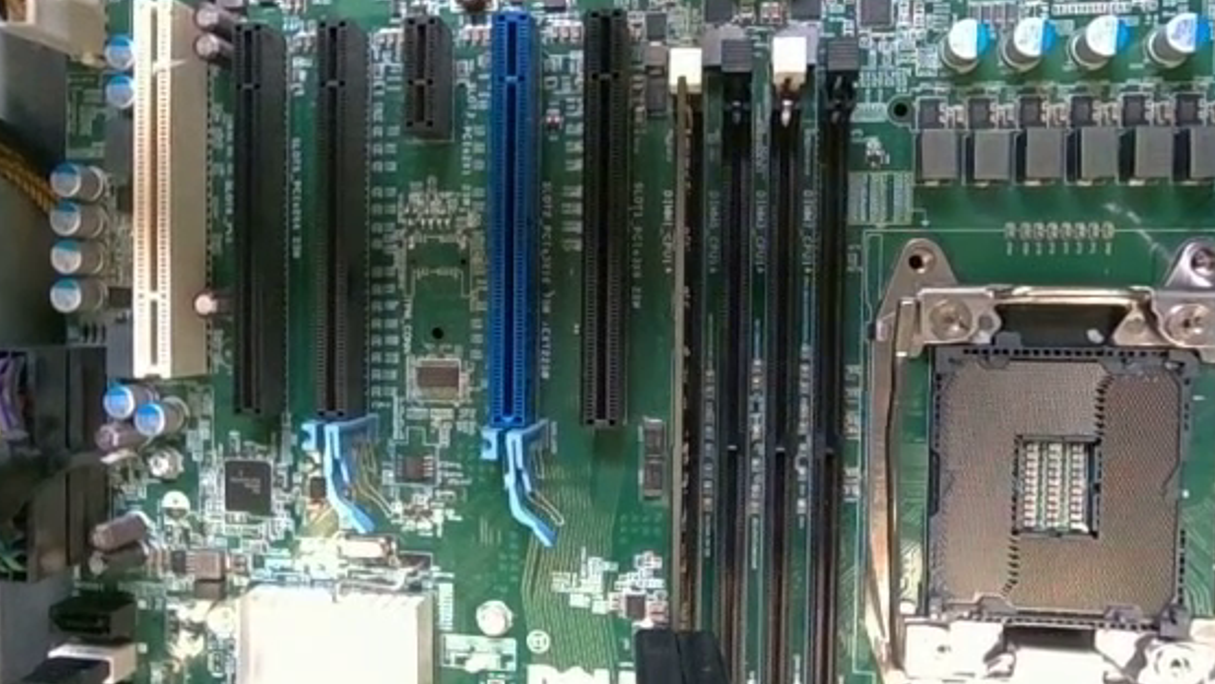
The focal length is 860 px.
Should a planner that only sees the left half of the picture be able to grasp the chip socket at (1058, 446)? Answer in JSON. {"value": "no"}
If the camera turned away from the green motherboard at (888, 223) by mistake, from which edge of the view would the green motherboard at (888, 223) leave, right or left? Answer in JSON. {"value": "right"}
